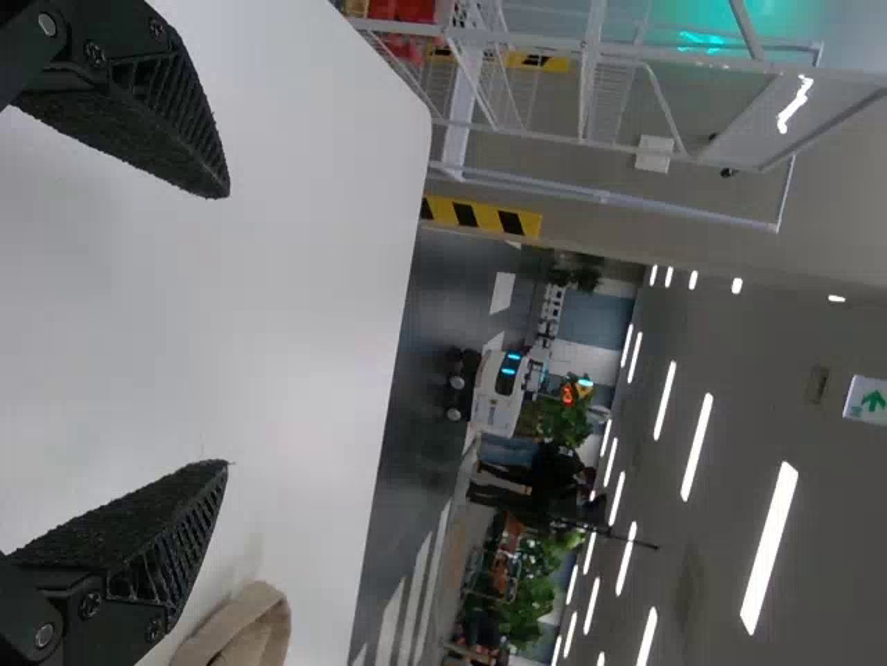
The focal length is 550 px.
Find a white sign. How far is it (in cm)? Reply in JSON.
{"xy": [866, 398], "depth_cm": 270.7}
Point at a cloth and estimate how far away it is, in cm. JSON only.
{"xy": [247, 634], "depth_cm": 37.5}
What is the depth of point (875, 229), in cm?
183.4
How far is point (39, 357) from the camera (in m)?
0.203
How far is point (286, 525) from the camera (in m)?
0.442
